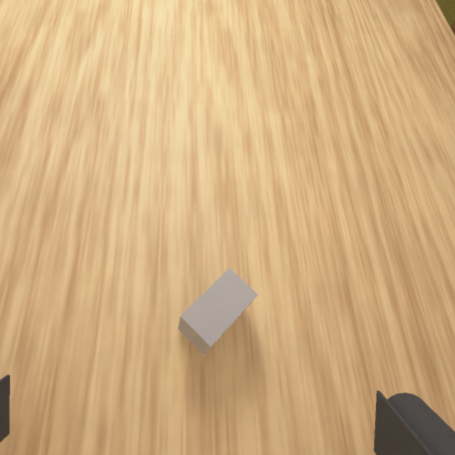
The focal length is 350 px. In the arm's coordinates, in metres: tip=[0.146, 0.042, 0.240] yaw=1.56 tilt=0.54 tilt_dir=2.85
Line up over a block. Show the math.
Block: at (216, 310)
Where the gripper would land: (173, 409)
Offset right in the image ~ 0.020 m
Offset up in the image ~ 0.058 m
Image right, in the arm's axes = (cos(yaw), sin(yaw)) = (cos(1.56), sin(1.56)) = (0.011, 1.000)
Image up, in the arm's axes = (-sin(yaw), cos(yaw)) = (-1.000, 0.011)
Move = offset right * image right + offset up * image up = 0.020 * (0.011, 1.000) + 0.058 * (-1.000, 0.011) = (-0.058, 0.021) m
Target = tip + move = (0.146, 0.042) + (-0.058, 0.021) = (0.088, 0.063) m
Distance to move = sqrt((-0.058)**2 + 0.021**2) = 0.062 m
Lined up already (within 0.02 m)? 0.062 >= 0.02, so no
